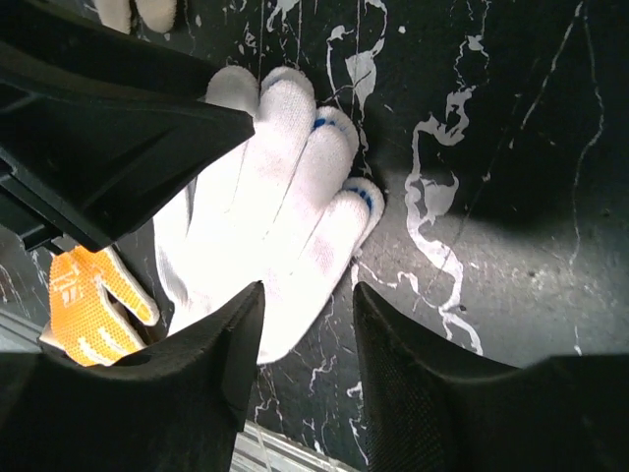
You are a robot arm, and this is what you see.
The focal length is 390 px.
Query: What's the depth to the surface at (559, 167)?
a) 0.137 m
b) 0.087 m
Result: a
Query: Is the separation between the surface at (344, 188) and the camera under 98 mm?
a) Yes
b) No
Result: b
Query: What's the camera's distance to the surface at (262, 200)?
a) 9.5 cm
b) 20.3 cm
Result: b
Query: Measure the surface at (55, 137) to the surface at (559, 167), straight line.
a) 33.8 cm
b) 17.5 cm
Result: b
